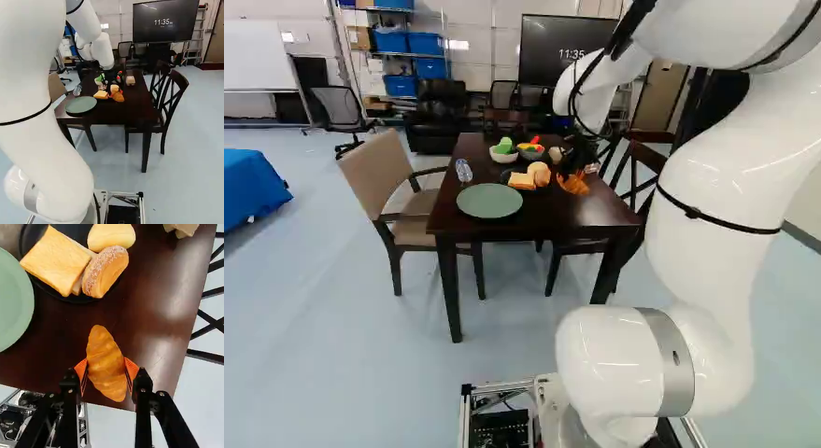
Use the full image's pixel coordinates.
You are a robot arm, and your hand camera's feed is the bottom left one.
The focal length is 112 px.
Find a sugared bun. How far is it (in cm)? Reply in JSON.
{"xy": [105, 272], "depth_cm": 23.5}
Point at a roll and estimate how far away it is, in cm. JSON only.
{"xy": [111, 235], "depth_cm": 24.2}
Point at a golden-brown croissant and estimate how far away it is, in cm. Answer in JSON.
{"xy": [106, 359], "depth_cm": 16.6}
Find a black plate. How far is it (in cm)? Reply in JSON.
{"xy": [37, 281], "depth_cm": 24.9}
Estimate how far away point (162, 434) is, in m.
1.219
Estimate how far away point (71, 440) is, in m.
0.081
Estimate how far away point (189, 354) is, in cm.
52.1
